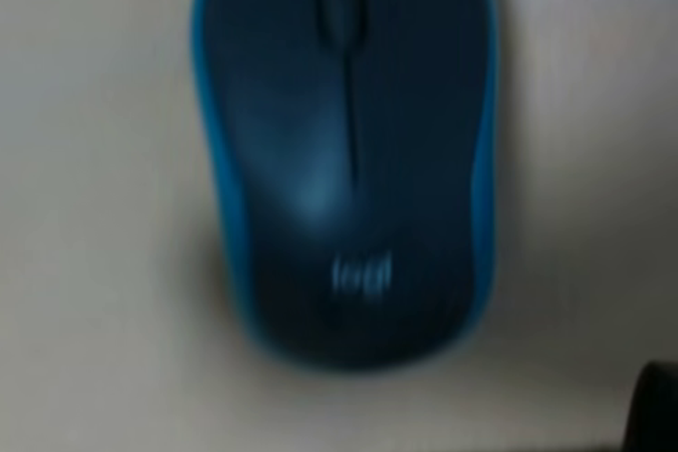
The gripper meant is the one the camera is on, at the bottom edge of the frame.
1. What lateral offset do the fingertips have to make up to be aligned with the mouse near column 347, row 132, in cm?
About 1.5cm right.
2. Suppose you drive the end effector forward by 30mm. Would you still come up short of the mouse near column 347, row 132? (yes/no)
yes
